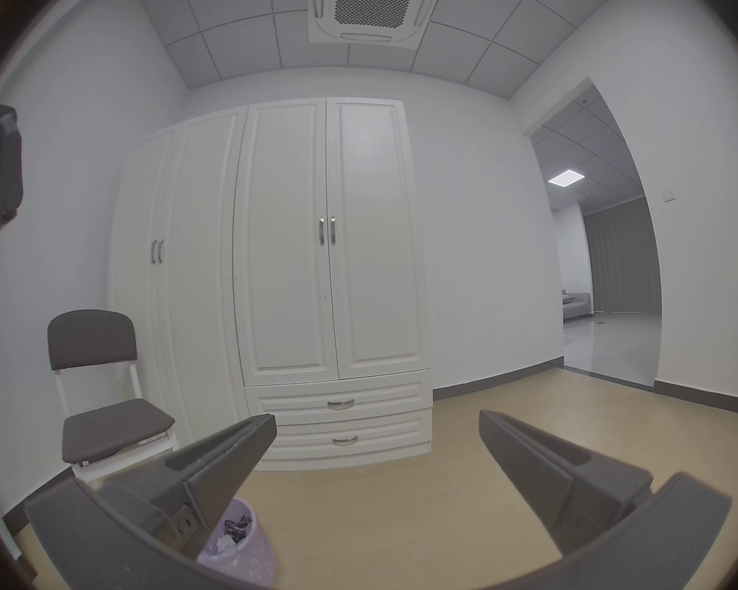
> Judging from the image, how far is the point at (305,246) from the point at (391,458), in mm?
~1019 millimeters
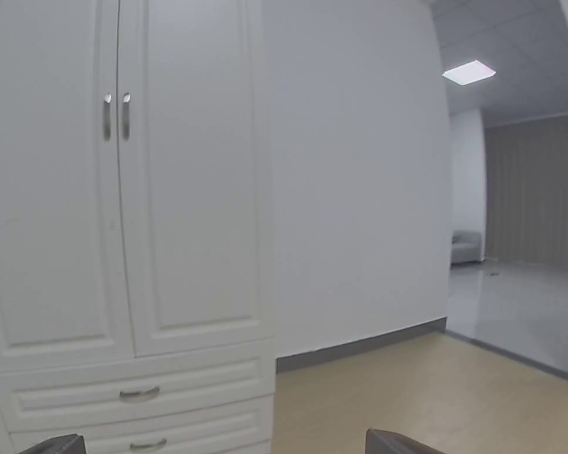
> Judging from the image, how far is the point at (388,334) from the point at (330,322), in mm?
~493 millimeters
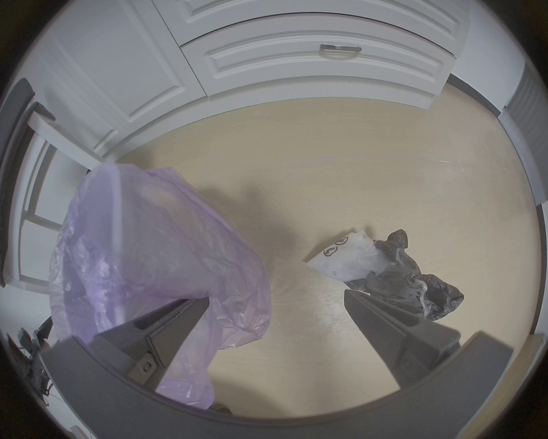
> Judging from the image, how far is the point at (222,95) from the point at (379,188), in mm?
~519 millimeters
